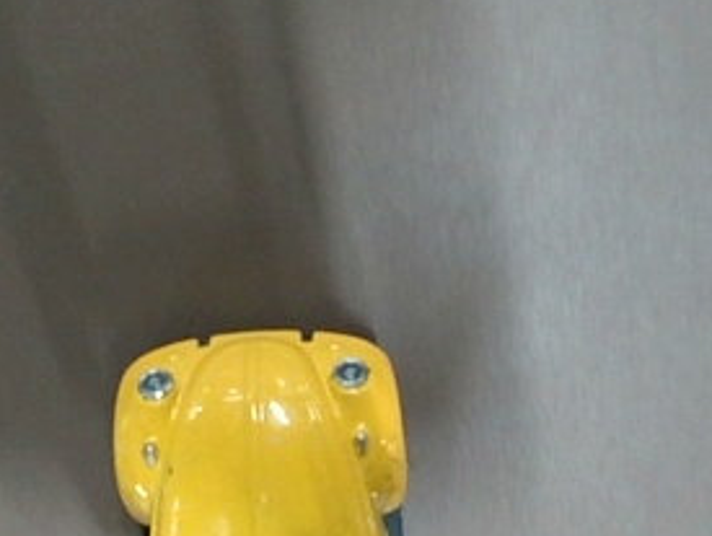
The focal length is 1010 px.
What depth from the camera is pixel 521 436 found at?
0.568ft

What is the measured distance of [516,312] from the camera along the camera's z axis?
16.8 centimetres

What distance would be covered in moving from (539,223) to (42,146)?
8.1 centimetres

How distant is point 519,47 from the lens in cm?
15.8

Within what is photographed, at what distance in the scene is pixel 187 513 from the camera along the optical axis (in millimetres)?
141

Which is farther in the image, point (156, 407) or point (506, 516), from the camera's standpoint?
point (506, 516)

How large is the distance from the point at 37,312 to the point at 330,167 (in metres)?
0.055

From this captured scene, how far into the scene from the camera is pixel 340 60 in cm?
15.8

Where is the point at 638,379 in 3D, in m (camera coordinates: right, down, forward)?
(0.048, 0.019, 0.171)

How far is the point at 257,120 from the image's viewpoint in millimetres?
161

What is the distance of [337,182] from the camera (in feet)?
0.534

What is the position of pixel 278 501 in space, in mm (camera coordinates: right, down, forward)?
(-11, 33, 140)

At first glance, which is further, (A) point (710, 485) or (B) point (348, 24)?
(A) point (710, 485)

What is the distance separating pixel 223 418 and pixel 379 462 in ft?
0.085

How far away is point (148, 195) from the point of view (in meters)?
0.163

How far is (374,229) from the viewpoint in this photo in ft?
0.539

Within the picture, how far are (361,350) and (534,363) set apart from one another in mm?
32

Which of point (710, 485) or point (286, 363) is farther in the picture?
point (710, 485)

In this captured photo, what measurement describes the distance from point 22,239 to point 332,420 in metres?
0.060

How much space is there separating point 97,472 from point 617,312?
0.093m

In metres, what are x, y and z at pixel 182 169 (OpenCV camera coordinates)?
(-0.028, -0.016, 0.163)
